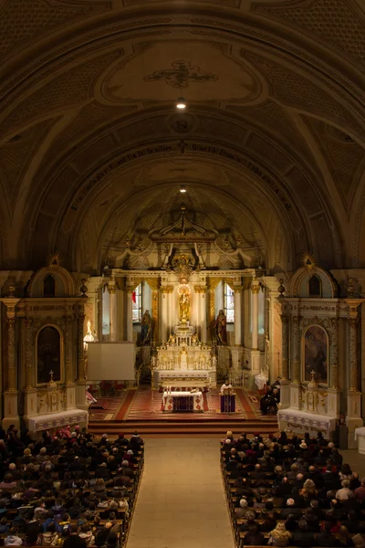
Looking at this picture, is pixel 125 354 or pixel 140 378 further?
pixel 140 378

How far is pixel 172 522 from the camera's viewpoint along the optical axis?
14773mm

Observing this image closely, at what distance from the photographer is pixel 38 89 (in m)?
15.0

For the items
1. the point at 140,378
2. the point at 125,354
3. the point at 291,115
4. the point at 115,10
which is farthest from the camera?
the point at 140,378

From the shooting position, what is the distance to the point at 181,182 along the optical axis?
1120 inches

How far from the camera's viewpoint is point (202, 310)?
3272 centimetres

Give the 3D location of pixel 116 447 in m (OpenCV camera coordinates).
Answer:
(-1.81, 4.76, 17.38)

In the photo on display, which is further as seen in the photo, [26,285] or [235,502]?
[26,285]

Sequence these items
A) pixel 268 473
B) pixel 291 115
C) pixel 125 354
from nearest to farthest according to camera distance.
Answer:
pixel 268 473
pixel 291 115
pixel 125 354

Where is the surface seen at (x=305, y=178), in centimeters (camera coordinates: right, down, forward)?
(420, -326, 2170)

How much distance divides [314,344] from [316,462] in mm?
6628

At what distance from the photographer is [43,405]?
71.6 ft

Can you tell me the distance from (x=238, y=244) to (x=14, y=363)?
14.1 metres

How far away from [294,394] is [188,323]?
10320mm

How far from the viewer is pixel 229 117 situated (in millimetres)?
20828

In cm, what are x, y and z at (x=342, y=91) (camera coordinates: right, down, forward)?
(347, -394, 1373)

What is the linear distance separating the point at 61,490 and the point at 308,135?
478 inches

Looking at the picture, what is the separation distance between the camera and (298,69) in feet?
47.0

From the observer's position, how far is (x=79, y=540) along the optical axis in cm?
1039

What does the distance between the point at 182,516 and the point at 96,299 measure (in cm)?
1459

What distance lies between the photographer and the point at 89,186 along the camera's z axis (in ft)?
74.1

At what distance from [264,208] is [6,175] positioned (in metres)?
11.6

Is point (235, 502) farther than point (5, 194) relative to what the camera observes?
No
